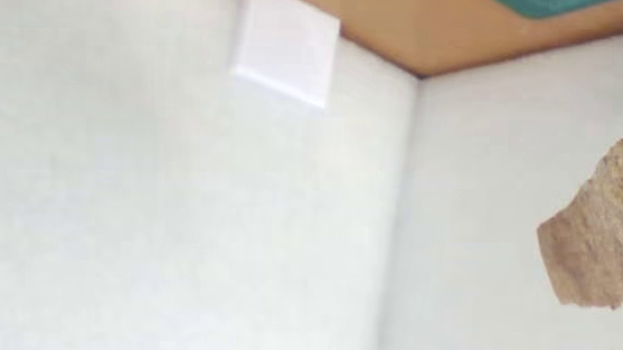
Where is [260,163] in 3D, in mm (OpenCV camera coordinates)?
(-34, -7, 545)

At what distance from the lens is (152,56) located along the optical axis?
0.50m

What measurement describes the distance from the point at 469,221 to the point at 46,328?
0.929 ft

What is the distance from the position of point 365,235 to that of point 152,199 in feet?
0.56

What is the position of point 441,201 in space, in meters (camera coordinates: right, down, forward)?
(0.092, 0.019, 0.589)

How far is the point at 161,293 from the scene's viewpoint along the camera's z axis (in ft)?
1.62

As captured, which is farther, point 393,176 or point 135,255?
point 393,176

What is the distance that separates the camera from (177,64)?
514 mm

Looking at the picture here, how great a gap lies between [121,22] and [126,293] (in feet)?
0.53

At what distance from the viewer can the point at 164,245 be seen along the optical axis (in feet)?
1.63

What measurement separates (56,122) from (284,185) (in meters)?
0.16

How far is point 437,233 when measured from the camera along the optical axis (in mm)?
585

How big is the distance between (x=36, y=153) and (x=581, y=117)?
328mm

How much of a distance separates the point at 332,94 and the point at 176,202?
148 mm

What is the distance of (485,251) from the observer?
55.1 centimetres

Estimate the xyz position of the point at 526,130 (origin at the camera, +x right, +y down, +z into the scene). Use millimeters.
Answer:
(141, -29, 552)

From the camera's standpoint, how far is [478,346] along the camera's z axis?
0.54 m

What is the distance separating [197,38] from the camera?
524 millimetres

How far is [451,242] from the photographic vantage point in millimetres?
575
